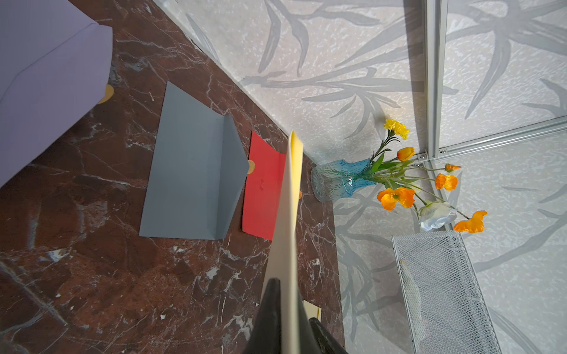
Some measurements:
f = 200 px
Operator: How far off is the spot at (286, 87) from the spot at (464, 150)? (Unit: cm) Answer in a sentence.
Robot: They're about 67.4cm apart.
Operator: Compare the depth of the spot at (146, 85) and the spot at (79, 75). Which is farther? Answer in a sentence.
Robot: The spot at (146, 85) is the more distant one.
Operator: Is the spot at (464, 150) at a shallower depth than the spot at (187, 82)?
Robot: no
Operator: I want the depth gap: how far behind the spot at (455, 25) is the spot at (433, 215)? (Unit: cm) Answer in a sentence.
Robot: The spot at (433, 215) is 9.1cm farther back.
Operator: How far does the spot at (286, 87) lie from the point of view of this shot? (Unit: cm) Answer in a sentence.
Robot: The camera is 52.1cm from the spot at (286, 87).
Operator: distance from the spot at (146, 85) to the spot at (433, 215)? (Unit: cm) Tell me briefly.
Robot: Somewhere around 63.4cm.
